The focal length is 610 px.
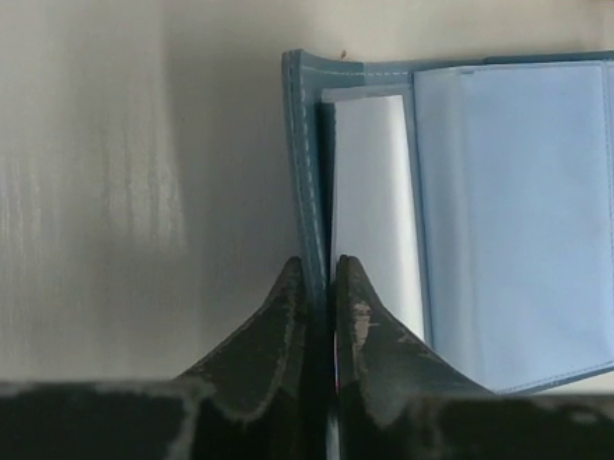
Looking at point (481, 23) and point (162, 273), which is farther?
point (481, 23)

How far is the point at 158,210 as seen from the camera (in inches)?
5.44

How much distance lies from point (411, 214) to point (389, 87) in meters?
0.035

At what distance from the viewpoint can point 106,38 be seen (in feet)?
0.423

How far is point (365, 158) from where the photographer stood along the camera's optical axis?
155mm

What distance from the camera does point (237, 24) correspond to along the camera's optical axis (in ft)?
0.465

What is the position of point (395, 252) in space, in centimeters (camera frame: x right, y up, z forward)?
(2.4, -0.6, 16.2)

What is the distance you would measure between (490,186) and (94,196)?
105 millimetres

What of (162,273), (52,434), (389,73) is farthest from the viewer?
(389,73)

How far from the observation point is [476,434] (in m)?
0.032

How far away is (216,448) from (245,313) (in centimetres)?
11.3

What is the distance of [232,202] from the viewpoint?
0.480 feet

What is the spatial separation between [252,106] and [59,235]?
5.2 cm

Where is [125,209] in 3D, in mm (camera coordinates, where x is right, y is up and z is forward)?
(-40, 5, 135)

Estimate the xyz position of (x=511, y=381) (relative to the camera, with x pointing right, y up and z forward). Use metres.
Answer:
(0.060, -0.044, 0.178)

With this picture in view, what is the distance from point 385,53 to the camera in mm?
163

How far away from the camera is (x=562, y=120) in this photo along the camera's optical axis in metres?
0.175

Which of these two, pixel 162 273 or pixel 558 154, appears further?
pixel 558 154

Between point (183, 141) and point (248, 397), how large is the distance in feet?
0.265

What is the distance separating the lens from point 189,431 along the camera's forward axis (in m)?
0.033

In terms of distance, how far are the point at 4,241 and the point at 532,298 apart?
139 mm

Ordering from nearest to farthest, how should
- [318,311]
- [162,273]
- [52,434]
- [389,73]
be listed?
[52,434]
[318,311]
[162,273]
[389,73]

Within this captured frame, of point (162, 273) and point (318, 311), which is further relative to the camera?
point (162, 273)
